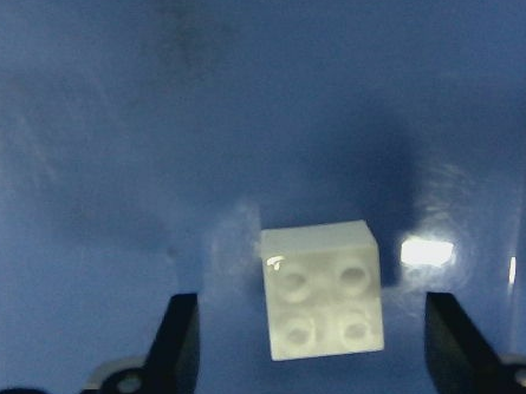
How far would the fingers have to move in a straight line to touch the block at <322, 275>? 1.5 cm
